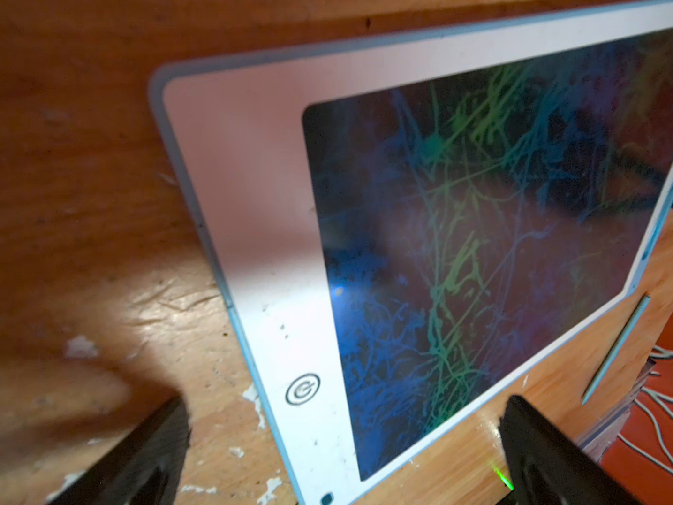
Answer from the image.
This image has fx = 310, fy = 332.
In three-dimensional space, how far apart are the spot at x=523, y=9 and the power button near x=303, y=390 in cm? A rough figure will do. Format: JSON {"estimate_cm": 14}
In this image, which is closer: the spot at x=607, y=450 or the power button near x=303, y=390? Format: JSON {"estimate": "power button near x=303, y=390"}
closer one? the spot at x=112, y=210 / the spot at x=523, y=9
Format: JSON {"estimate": "spot at x=112, y=210"}
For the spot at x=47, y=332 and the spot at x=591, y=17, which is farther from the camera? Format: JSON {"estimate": "spot at x=591, y=17"}
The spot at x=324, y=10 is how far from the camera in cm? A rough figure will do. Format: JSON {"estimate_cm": 7}
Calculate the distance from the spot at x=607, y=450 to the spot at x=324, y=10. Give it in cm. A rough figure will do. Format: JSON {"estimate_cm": 79}
